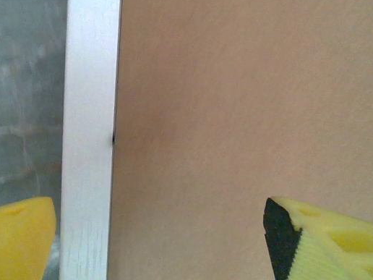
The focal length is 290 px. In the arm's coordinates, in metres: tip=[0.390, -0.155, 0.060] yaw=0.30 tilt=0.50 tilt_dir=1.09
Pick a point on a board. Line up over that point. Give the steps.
Board: at (246, 78)
Going straight down, the gripper lands at: (131, 176)
Error right in the picture ≈ 0.058 m
Error up in the picture ≈ 0.043 m
Picture right, in the arm's axes = (cos(yaw), sin(yaw)) = (cos(0.30), sin(0.30)) = (0.955, 0.296)
Picture up, in the arm's axes = (-sin(yaw), cos(yaw)) = (-0.296, 0.955)
Move = error right × picture right + error up × picture up = 0.058 × (0.955, 0.296) + 0.043 × (-0.296, 0.955) = (0.043, 0.058) m
Goal = tip + move = (0.390, -0.155) + (0.043, 0.058) = (0.433, -0.097) m
Distance to move = √(0.043² + 0.058²) = 0.072 m
Lined up to begin with (within 0.02 m)? 0.072 ≥ 0.02, so no
